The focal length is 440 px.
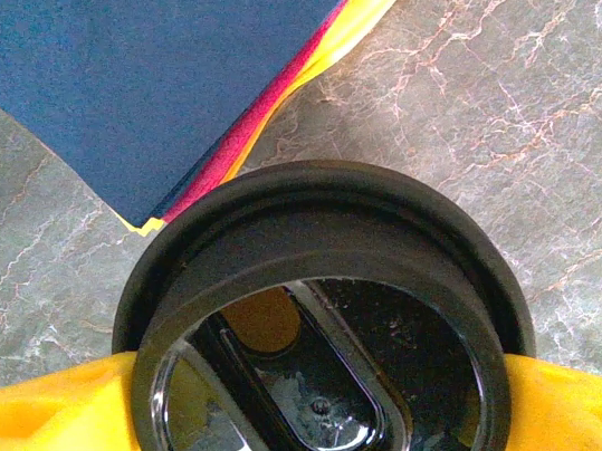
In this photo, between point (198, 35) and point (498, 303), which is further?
point (198, 35)

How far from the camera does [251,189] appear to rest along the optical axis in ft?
0.271

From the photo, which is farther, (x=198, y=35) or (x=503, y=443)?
(x=198, y=35)

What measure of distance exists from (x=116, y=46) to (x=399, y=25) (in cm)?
11.0

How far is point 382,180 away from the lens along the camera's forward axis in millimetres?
80

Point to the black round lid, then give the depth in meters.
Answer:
(324, 314), 0.079 meters

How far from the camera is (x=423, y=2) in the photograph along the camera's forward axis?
0.553 feet

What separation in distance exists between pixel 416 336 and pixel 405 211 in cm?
2.3

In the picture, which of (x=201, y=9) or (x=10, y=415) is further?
(x=201, y=9)

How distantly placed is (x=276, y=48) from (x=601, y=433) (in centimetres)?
10.8

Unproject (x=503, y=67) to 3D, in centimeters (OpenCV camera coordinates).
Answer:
(8.3, -6.5, 17.2)

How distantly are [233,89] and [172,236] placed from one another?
1.99 inches

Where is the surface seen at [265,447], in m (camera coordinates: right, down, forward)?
(-0.007, 0.043, 0.086)

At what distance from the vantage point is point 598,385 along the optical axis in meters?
0.074

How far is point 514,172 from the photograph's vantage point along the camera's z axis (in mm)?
184

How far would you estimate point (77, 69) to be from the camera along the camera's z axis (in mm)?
118

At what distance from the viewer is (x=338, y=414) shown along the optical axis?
8.8 centimetres

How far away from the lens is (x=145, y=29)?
11.5 cm
